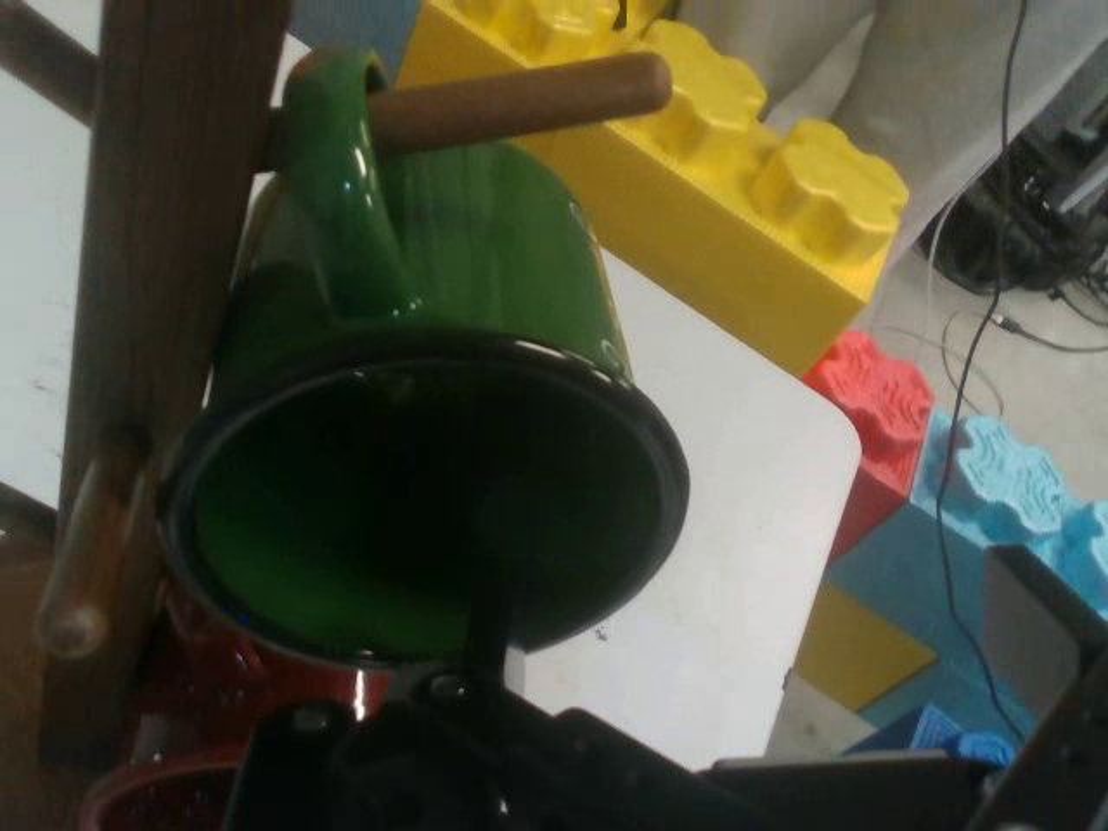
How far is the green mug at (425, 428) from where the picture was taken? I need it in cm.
It's roughly 23.2 cm from the lens.

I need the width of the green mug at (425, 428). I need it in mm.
My estimate is 80 mm.

